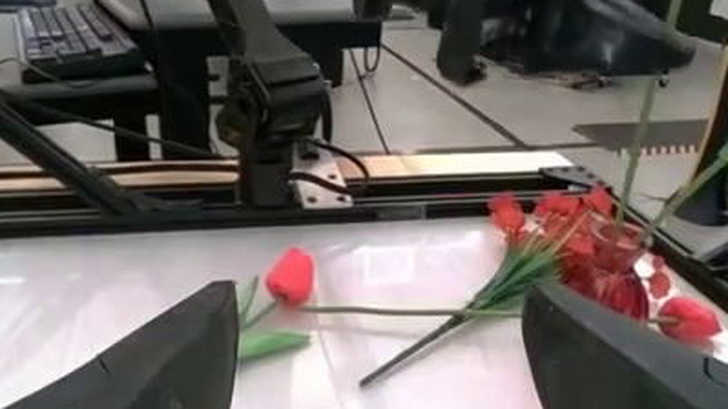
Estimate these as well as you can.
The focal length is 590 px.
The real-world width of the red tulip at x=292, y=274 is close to 4 cm.
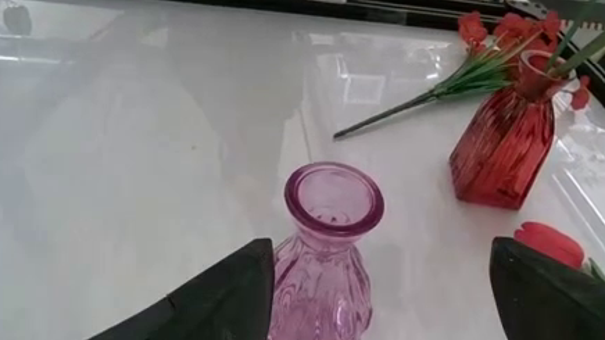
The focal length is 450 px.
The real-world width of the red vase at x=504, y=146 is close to 6 cm.
